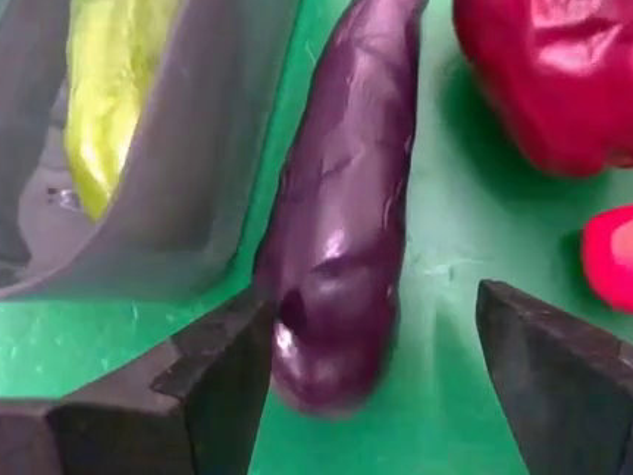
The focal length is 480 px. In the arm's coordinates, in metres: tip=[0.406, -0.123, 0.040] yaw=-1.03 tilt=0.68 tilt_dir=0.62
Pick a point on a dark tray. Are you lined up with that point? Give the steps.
Dark tray: pixel (178, 168)
Where the gripper would land, going straight down: (378, 303)
Offset right in the image ≈ -0.041 m
Offset up in the image ≈ 0.026 m
Image right, in the arm's axes = (cos(yaw), sin(yaw)) = (cos(-1.03), sin(-1.03)) = (0.515, -0.857)
Image up, in the arm's axes = (-sin(yaw), cos(yaw)) = (0.857, 0.515)
Move = offset right · image right + offset up · image up = -0.041 · (0.515, -0.857) + 0.026 · (0.857, 0.515) = (0.001, 0.049) m
Target = tip + move = (0.406, -0.123) + (0.001, 0.049) = (0.407, -0.074) m
Distance to move = √(0.001² + 0.049²) = 0.049 m
Lined up (within 0.02 m)? 0.049 ≥ 0.02, so no
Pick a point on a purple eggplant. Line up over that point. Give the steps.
Purple eggplant: pixel (345, 212)
Where the gripper would land, going straight down: (378, 303)
Offset right in the image ≈ -0.007 m
Offset up in the image ≈ 0.022 m
Image right, in the arm's axes = (cos(yaw), sin(yaw)) = (cos(-1.03), sin(-1.03)) = (0.515, -0.857)
Image up, in the arm's axes = (-sin(yaw), cos(yaw)) = (0.857, 0.515)
Move = offset right · image right + offset up · image up = -0.007 · (0.515, -0.857) + 0.022 · (0.857, 0.515) = (0.015, 0.017) m
Target = tip + move = (0.406, -0.123) + (0.015, 0.017) = (0.421, -0.106) m
Distance to move = √(0.015² + 0.017²) = 0.023 m
Lined up before the move (within 0.02 m)? 0.023 ≥ 0.02, so no
